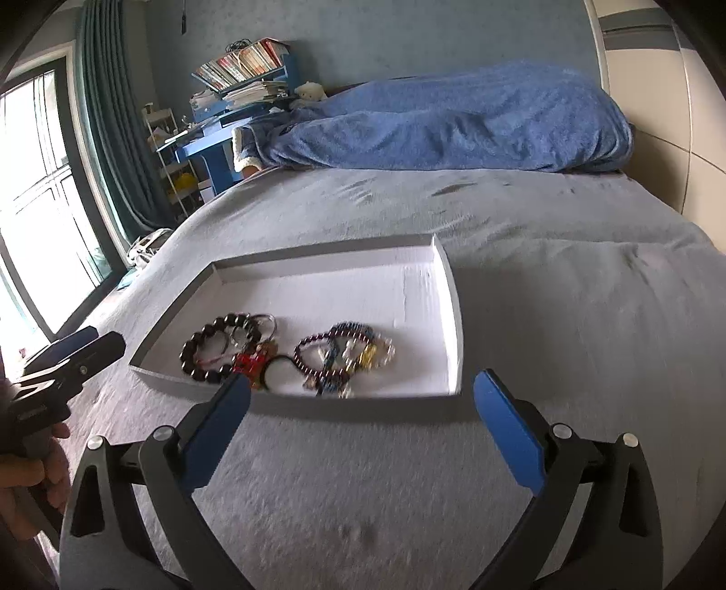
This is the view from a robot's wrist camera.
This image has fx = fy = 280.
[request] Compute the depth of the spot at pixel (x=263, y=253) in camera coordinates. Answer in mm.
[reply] That's 322 mm.
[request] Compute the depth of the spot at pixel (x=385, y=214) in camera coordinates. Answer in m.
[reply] Its depth is about 0.441 m.
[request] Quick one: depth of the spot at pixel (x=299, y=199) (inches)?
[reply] It's about 24.1 in away.
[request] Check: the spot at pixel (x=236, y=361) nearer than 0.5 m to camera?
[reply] Yes.
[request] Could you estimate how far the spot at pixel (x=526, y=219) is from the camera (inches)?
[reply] The spot at pixel (x=526, y=219) sits about 14.2 in away.
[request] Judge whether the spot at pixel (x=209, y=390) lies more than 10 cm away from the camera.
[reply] Yes.
